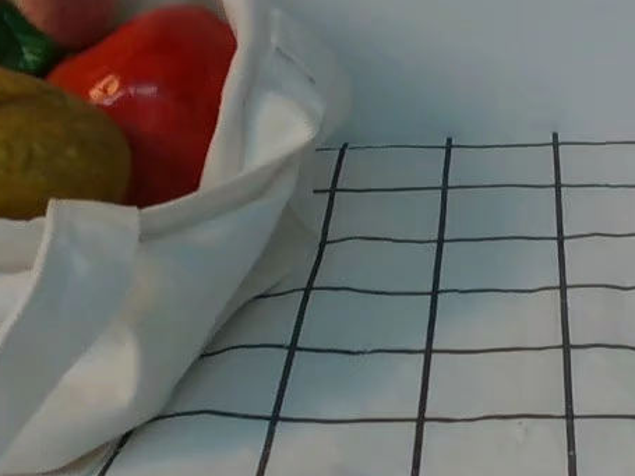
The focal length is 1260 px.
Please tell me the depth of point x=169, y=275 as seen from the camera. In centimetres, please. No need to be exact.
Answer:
39 cm
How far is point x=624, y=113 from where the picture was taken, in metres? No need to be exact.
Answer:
0.58 m
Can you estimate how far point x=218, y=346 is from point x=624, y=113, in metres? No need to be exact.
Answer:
0.23 m
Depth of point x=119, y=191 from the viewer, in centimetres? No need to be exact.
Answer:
41 cm
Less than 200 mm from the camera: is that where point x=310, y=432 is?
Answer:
no
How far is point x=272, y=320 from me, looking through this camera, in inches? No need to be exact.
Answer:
19 in
